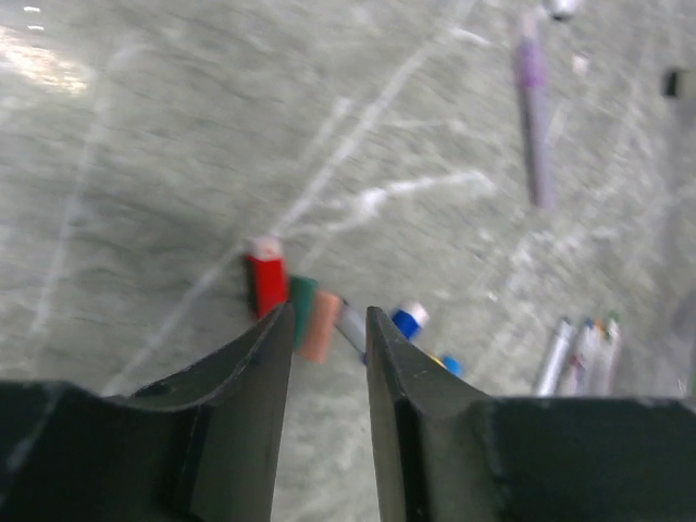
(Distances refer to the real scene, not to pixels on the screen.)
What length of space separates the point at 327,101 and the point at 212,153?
5.3 centimetres

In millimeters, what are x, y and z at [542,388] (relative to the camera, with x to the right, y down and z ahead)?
(158, 101, 341)

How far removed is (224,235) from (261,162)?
0.103 ft

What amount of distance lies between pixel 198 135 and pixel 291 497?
176mm

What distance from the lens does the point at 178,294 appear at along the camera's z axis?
157mm

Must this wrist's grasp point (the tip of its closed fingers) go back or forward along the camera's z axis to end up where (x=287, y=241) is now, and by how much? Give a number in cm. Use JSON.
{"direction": "forward", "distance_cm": 2.9}

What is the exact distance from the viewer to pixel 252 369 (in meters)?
0.089

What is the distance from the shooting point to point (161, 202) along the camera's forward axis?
0.146 metres

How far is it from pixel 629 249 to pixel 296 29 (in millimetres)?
361

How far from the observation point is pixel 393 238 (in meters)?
0.212

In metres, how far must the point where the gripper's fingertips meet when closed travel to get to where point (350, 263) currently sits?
0.054

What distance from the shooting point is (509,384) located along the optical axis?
0.310 m

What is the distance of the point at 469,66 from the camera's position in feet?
0.707

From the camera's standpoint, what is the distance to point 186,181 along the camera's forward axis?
14.9 cm

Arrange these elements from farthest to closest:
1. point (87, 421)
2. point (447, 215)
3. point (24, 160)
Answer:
point (447, 215) > point (24, 160) > point (87, 421)

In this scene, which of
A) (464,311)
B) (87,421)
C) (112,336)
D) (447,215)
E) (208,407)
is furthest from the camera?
(464,311)

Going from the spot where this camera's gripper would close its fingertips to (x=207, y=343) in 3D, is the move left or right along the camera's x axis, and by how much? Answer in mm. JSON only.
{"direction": "left", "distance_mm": 49}

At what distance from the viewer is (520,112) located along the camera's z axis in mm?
247

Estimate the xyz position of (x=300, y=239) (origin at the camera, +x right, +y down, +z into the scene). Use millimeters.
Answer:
(-19, -10, 181)

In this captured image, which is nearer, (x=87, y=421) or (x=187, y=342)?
(x=87, y=421)

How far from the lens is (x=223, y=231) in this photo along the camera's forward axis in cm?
16.1

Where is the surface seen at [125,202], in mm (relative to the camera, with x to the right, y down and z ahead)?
(-73, -20, 140)

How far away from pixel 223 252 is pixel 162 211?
0.027m

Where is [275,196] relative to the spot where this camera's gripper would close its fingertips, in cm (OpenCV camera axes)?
(-2.2, -4.5, 2.1)

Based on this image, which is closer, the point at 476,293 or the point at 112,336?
the point at 112,336

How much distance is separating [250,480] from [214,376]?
2.1 cm

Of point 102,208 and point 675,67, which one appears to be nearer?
point 102,208
